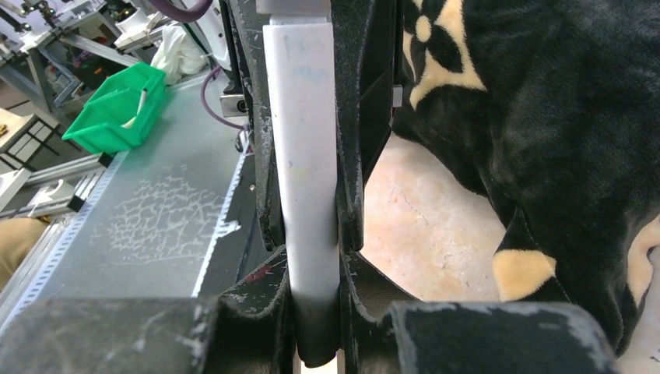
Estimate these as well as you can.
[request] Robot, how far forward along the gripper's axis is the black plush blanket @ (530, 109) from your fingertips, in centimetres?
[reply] 10.9 cm
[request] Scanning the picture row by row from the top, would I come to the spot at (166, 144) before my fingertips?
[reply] Yes
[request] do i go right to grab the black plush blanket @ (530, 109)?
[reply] Yes
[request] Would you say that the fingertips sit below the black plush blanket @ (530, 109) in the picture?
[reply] Yes
